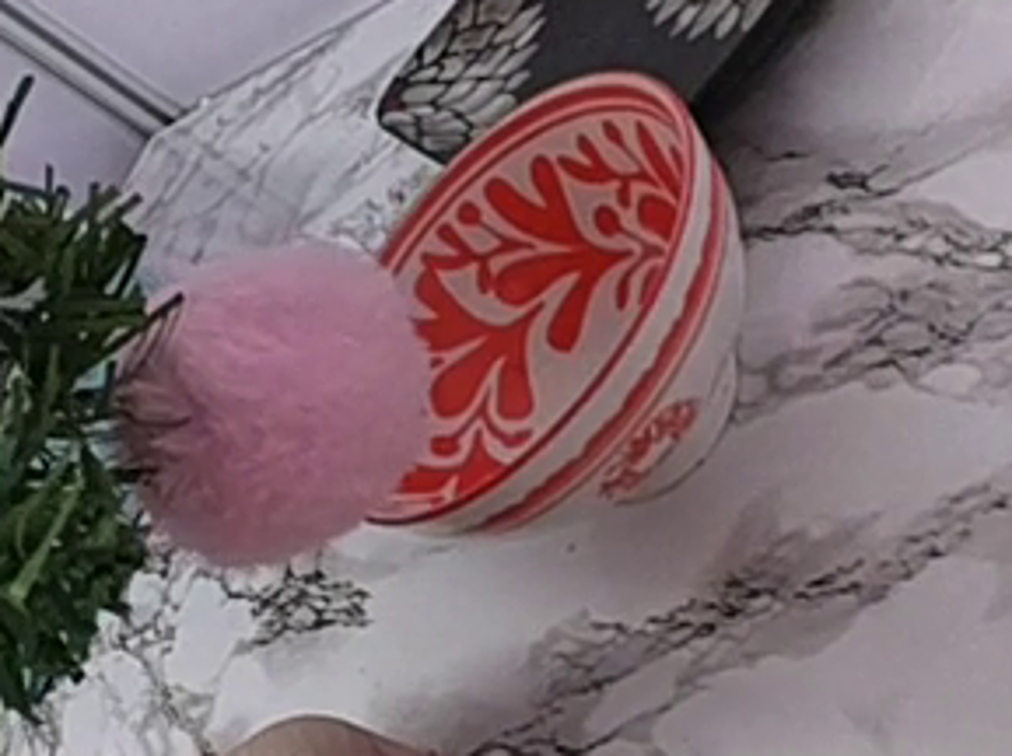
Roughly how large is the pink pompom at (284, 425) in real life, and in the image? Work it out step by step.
Actual size ≈ 5.1 cm
Edge pixels: (229, 259), (323, 541)
Size in pixels = √((323 − 229)² + (541 − 259)²) = 297 px
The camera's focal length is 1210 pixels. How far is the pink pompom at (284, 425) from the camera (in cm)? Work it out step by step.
Depth = focal length × actual size / size in pixels = 1210 × 5.1 / 297 = 20.8 cm
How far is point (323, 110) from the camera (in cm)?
58.1
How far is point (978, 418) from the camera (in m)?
0.226
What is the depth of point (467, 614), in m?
0.310
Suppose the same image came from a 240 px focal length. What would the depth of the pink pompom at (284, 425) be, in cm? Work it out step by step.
Depth = focal length × actual size / size in pixels = 240 × 5.1 / 297 = 4.1 cm
